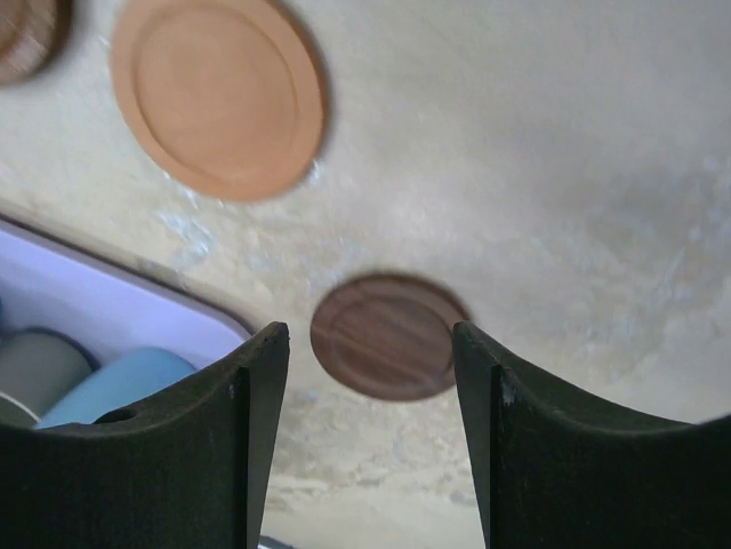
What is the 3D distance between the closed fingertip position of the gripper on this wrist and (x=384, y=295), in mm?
78

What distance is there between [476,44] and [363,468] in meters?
0.281

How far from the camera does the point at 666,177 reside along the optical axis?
180 mm

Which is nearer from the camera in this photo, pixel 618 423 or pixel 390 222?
pixel 618 423

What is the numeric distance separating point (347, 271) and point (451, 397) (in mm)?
105

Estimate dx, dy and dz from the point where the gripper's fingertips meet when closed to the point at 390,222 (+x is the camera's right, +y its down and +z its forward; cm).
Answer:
(0.9, -4.3, 6.0)

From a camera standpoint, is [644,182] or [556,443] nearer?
[556,443]

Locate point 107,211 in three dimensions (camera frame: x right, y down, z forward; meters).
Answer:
(-0.137, -0.036, 0.230)

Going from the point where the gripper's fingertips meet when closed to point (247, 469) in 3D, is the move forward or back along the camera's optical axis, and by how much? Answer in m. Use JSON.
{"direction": "back", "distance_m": 0.049}

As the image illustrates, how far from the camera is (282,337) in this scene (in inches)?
5.49

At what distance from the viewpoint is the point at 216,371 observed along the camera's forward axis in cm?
9.9

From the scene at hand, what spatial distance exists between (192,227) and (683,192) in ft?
0.737

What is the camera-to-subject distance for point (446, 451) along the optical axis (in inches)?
11.86

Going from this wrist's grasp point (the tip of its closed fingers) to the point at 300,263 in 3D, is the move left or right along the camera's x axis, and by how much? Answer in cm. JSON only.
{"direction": "left", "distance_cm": 3.6}

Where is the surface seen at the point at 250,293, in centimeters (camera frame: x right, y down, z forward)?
(-6.7, 0.7, 24.7)

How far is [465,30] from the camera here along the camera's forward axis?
161 millimetres

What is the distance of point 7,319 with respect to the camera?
28.7cm

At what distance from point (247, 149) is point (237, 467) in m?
0.141

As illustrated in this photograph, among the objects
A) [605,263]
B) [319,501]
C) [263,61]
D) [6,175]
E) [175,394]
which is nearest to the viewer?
[175,394]

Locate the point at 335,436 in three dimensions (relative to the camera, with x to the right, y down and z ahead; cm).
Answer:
(-2.6, 10.8, 31.0)

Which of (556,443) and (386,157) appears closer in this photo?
(556,443)

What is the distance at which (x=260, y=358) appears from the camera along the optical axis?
0.112 metres

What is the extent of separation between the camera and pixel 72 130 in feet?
0.678

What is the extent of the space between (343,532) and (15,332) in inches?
11.62

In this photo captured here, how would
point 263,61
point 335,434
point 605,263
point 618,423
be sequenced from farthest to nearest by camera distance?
point 335,434
point 605,263
point 263,61
point 618,423

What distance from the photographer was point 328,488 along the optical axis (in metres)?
0.350

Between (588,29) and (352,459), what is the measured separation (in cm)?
28.8
